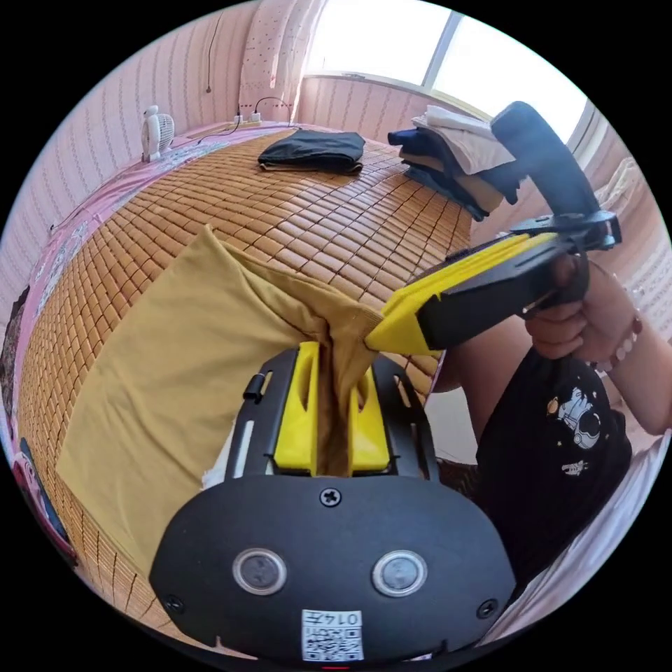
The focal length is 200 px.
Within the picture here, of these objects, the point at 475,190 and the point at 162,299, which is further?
the point at 475,190

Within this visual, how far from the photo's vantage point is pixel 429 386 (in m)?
0.188

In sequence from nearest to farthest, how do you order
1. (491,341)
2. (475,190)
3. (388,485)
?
1. (388,485)
2. (491,341)
3. (475,190)

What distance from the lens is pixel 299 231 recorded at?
23.6cm

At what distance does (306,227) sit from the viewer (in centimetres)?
24.1

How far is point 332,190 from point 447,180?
0.320 metres

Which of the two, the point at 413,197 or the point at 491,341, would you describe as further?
the point at 413,197

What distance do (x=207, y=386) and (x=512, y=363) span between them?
32.0cm

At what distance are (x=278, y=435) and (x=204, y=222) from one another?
0.321 m

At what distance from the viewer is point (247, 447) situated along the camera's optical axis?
62mm

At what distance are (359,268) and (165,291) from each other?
9.24 inches

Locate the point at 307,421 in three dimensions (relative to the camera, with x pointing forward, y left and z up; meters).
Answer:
(0.073, 0.012, -0.031)

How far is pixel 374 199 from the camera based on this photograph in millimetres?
306

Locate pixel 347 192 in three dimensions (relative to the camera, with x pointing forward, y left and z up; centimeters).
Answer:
(30.2, -1.8, 27.7)

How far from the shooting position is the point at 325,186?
29.9cm

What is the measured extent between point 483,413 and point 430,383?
0.100 metres

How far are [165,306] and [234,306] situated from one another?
8.9 cm

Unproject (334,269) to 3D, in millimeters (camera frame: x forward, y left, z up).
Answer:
(218, 4, 84)

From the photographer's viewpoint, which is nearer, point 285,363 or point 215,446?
point 285,363

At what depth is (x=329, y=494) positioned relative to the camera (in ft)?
0.159

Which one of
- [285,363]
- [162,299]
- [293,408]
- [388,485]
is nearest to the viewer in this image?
[388,485]

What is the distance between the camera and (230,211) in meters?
0.239

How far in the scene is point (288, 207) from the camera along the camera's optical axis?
25.7cm
